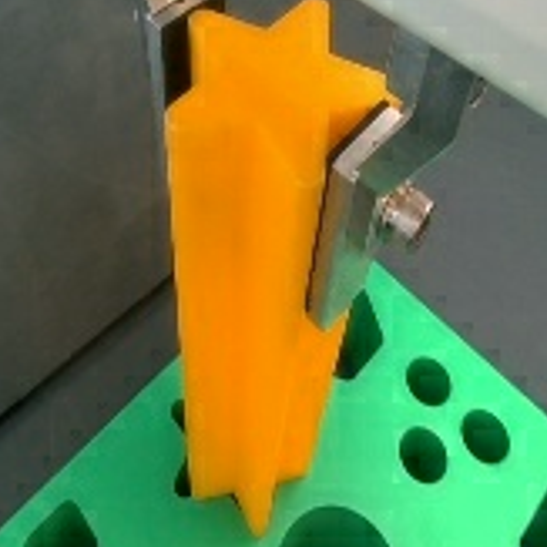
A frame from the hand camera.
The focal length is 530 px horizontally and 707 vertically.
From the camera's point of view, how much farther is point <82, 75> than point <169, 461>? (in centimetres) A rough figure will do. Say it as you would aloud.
Eight centimetres

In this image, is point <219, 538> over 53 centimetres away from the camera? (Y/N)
N

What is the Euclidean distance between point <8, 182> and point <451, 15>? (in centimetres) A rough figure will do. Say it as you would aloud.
Twenty-seven centimetres

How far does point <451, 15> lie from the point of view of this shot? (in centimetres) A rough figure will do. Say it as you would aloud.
Eight centimetres

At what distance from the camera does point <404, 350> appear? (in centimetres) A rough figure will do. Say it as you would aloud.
Twenty-seven centimetres

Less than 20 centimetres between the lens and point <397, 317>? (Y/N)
N

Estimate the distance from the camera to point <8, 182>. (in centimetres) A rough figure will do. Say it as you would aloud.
Twenty-eight centimetres

